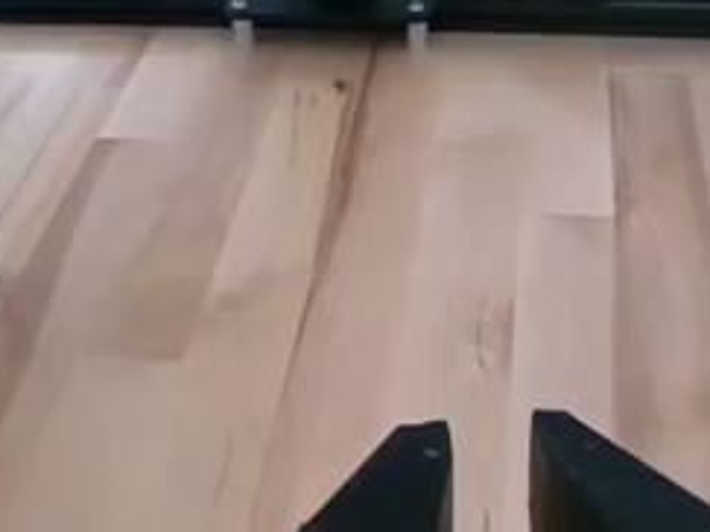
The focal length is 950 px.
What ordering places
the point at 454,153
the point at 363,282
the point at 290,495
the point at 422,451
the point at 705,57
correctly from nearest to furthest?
the point at 422,451
the point at 290,495
the point at 363,282
the point at 454,153
the point at 705,57

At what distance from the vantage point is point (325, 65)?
1.847 feet

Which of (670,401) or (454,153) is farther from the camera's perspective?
(454,153)

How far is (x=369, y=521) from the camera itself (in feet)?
0.249

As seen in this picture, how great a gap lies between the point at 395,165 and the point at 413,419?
0.534 ft

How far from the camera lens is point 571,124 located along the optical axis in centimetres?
50.5

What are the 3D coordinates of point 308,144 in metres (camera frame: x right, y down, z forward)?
(-0.024, -0.064, 0.509)

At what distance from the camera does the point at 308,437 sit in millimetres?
372

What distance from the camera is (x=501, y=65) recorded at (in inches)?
21.62

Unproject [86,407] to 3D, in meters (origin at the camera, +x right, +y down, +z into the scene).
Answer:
(-0.110, 0.059, 0.393)

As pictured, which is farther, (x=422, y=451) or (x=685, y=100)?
(x=685, y=100)

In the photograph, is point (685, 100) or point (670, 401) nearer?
point (670, 401)

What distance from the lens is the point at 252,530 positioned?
344 mm

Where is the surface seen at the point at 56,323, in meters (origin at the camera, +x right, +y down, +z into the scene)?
(-0.133, 0.026, 0.430)

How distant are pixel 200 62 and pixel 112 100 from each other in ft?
0.190

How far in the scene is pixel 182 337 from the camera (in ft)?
1.365

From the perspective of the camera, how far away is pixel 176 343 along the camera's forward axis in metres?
0.415

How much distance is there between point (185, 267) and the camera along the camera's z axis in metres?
0.449

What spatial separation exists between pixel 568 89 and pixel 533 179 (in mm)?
82

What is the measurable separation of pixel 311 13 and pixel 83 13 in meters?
0.155

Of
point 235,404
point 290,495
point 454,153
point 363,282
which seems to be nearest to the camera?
point 290,495

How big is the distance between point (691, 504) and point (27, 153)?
19.62 inches

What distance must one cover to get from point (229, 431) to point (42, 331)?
0.351ft
